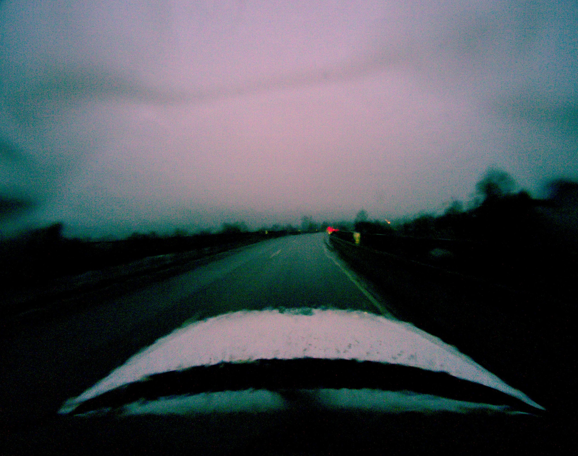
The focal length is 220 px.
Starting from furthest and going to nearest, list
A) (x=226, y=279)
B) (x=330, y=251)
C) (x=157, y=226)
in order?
(x=330, y=251) → (x=157, y=226) → (x=226, y=279)

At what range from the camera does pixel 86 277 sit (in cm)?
666

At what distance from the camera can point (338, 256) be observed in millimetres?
11492

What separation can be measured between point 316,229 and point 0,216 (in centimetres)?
7431

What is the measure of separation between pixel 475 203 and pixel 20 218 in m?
45.8

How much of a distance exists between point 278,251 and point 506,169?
23.0 meters

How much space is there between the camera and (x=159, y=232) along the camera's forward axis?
31.7ft

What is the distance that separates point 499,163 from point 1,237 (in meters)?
31.1

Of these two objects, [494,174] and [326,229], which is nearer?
[494,174]

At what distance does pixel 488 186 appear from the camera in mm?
21245

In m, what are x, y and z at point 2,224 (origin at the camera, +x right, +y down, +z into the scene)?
(-7.28, -0.07, 5.42)

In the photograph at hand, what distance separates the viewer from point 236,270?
788 cm

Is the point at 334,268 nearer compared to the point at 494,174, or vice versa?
the point at 334,268

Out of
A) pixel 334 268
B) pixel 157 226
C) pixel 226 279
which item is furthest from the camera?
pixel 157 226

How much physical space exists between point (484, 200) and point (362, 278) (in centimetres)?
1949

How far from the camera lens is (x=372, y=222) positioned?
1034cm

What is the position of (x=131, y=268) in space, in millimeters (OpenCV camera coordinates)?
(-6113, 1546, 8155)

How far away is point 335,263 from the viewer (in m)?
9.48

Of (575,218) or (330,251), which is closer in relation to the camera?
(575,218)

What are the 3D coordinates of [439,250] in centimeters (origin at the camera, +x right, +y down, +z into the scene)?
(406, 64, 598)

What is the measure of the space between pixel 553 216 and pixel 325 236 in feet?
84.4

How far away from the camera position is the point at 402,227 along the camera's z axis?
38818 millimetres

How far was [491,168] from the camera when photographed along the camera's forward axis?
67.7 feet
